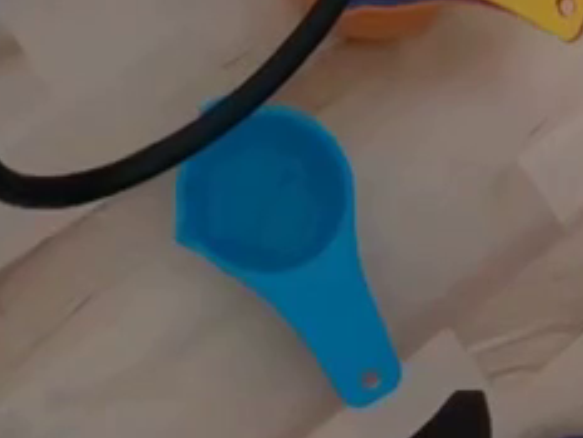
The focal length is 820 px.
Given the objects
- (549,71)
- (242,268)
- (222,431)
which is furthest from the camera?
(549,71)

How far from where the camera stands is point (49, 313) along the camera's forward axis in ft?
1.26

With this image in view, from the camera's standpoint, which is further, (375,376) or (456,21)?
(456,21)

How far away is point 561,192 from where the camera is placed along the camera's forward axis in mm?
401

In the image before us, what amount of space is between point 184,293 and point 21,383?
78mm

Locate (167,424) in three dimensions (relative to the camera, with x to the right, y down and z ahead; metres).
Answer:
(-0.054, 0.093, 0.382)

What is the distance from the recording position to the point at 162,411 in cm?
38.2

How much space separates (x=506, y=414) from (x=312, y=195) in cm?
14.4

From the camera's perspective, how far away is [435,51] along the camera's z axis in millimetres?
405

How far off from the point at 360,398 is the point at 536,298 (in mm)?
106

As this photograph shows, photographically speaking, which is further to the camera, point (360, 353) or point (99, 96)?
point (99, 96)

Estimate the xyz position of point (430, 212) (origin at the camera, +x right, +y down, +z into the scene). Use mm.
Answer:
(68, -3, 397)

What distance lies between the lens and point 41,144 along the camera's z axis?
39.1 centimetres

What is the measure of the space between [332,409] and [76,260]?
131 mm

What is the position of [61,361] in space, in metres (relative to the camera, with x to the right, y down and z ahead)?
(-0.098, 0.063, 0.382)

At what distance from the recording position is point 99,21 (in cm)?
39.8

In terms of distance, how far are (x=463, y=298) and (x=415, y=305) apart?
0.02 m

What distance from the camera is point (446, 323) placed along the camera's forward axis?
0.39 meters

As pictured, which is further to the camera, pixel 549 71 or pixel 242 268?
pixel 549 71

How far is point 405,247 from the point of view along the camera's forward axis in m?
0.40

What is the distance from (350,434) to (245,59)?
18.2cm

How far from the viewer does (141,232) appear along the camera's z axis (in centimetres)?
39.0

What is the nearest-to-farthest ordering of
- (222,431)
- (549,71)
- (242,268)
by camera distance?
(242,268) → (222,431) → (549,71)
